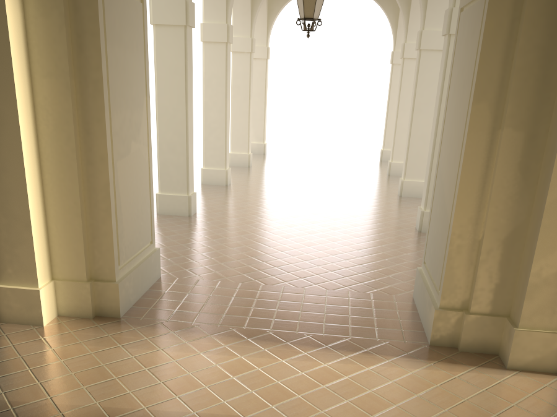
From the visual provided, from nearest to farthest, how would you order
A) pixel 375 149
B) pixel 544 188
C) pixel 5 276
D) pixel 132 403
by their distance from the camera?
pixel 132 403 < pixel 544 188 < pixel 5 276 < pixel 375 149

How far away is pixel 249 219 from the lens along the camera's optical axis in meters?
11.3

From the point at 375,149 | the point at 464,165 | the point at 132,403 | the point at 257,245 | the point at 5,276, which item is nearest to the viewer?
the point at 132,403

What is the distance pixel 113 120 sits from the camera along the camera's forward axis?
19.5 feet

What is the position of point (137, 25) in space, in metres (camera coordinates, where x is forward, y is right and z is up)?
(6.57, -1.61, 2.07)

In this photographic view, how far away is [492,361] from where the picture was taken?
5491 mm

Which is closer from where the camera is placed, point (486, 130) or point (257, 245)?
point (486, 130)

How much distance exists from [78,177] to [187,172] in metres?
5.38

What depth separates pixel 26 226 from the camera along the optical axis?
5641mm

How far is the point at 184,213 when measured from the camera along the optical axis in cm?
1126

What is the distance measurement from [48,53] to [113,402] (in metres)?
3.45

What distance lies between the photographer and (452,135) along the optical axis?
238 inches

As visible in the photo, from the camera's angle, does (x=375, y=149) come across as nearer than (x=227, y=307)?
No

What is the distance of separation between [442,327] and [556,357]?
3.68 ft

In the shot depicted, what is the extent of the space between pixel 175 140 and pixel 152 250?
4.14m

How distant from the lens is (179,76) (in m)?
10.8

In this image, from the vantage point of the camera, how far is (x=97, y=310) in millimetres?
6150

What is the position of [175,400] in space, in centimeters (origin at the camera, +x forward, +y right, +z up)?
(449, -89, -165)

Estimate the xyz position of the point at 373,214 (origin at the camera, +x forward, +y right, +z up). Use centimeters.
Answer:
(1225, 212, -14)

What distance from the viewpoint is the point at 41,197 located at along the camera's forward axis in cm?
584

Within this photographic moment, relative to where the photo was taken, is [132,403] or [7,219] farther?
[7,219]

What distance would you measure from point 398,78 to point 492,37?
16721 millimetres

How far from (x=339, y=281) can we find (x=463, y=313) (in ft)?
7.61
